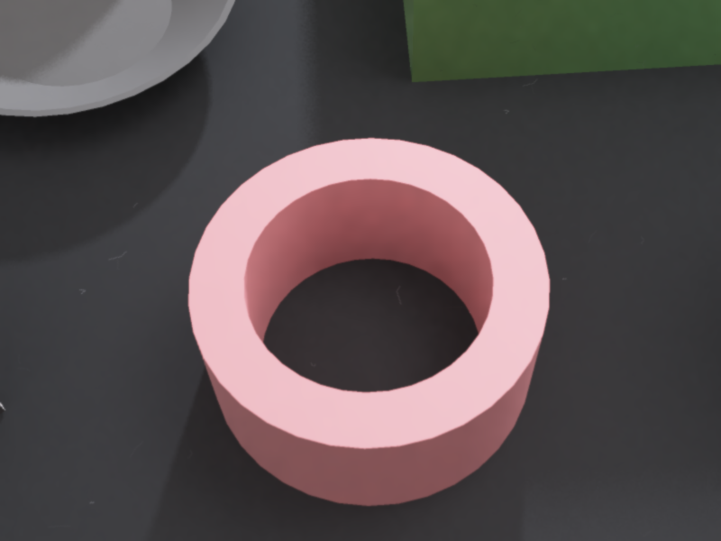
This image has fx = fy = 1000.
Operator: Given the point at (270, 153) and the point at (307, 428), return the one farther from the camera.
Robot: the point at (270, 153)
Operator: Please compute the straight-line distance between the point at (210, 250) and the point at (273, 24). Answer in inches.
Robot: 6.1 in
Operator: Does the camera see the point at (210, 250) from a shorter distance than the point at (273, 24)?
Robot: yes
